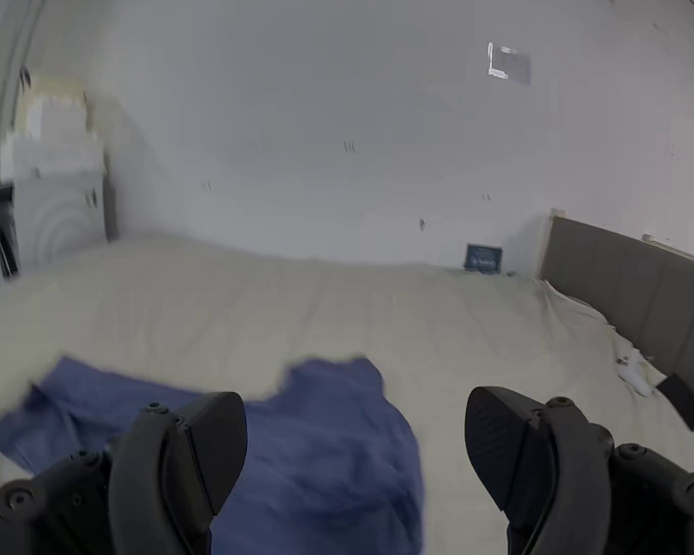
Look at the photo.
Estimate the camera's range to point (549, 111). Report lengths in mm. 979 millimetres
Estimate the camera's range to point (399, 467). Report lengths in mm. 326 millimetres
Estimate the camera's range to point (605, 314). Report lengths in mm. 672 millimetres
Estimate the camera's range to point (502, 140). Report lengths in mm. 1054 millimetres
Estimate the camera's range to point (150, 245). Report lengths in mm. 1100 millimetres
